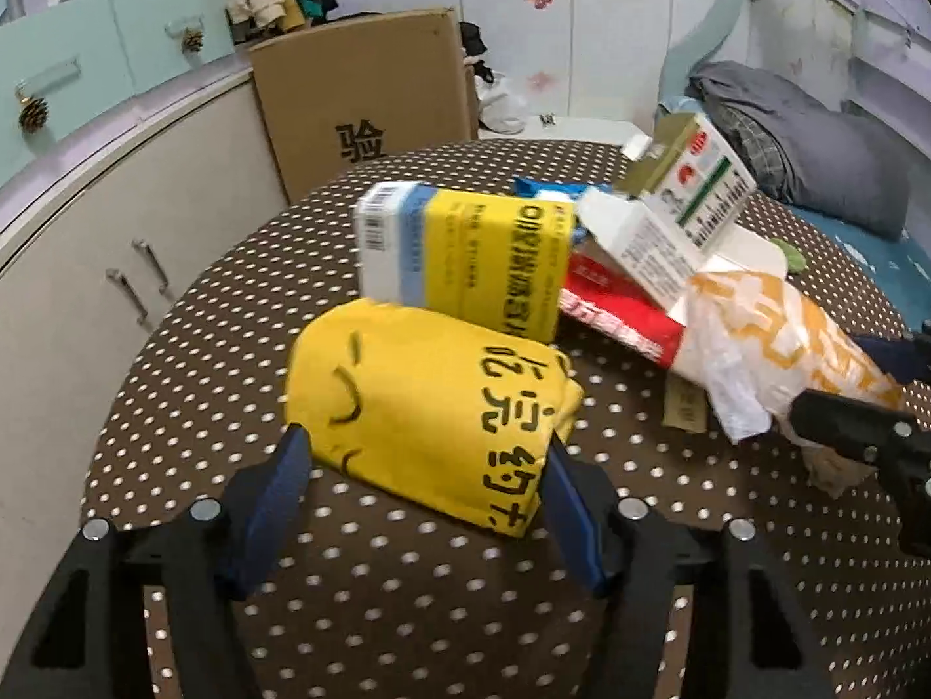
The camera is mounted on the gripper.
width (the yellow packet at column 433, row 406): 6.4cm
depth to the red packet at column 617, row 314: 14.8cm
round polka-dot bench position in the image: column 414, row 610
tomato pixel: not in frame
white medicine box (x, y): column 676, row 216
